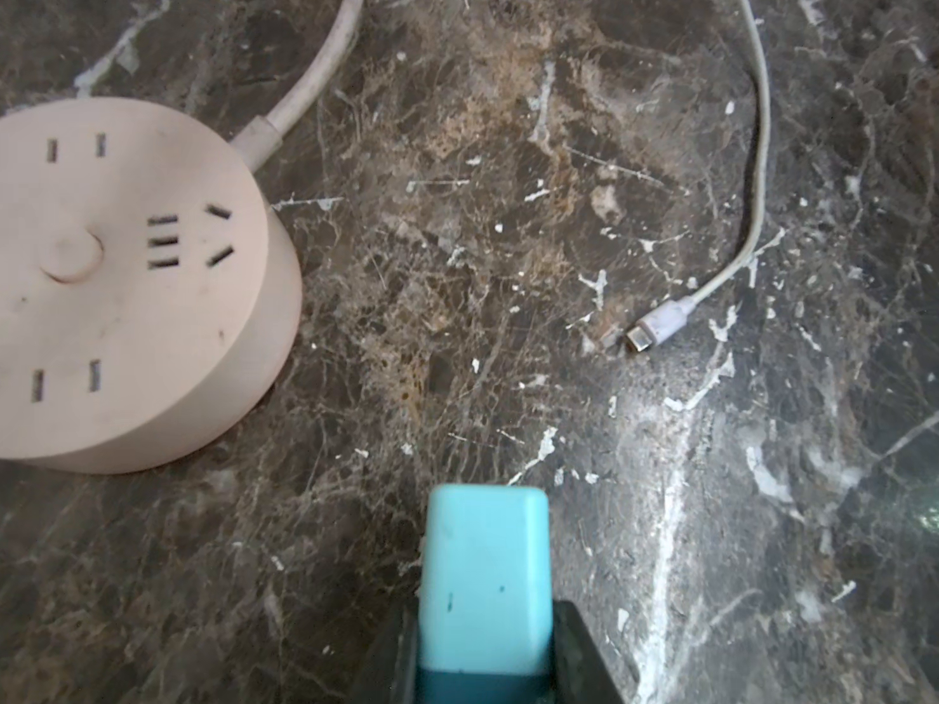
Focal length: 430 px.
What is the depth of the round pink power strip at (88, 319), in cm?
11.8
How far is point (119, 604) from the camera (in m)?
0.117
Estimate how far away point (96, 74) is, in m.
0.165
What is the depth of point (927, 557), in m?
0.140
